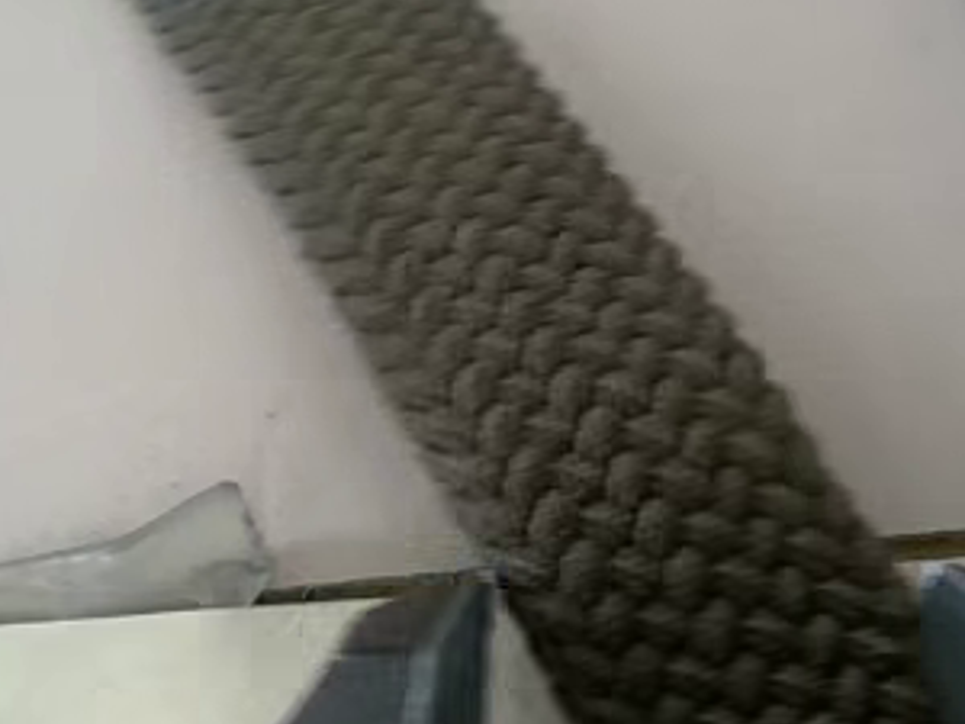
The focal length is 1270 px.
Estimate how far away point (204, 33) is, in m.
0.124
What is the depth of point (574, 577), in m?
0.098
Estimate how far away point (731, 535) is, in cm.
9.7
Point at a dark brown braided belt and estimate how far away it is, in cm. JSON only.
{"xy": [715, 612], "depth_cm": 9.6}
